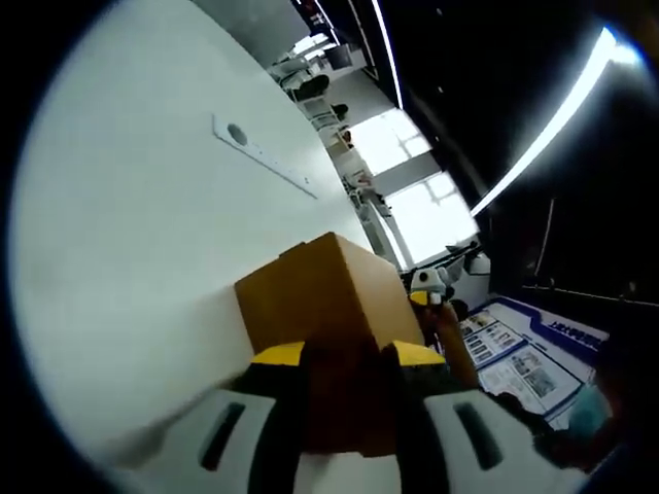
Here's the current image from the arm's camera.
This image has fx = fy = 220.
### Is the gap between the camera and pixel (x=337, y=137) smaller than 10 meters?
Yes.

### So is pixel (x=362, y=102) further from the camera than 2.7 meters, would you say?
Yes.

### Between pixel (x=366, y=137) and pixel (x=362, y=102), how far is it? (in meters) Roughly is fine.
1.1 meters.

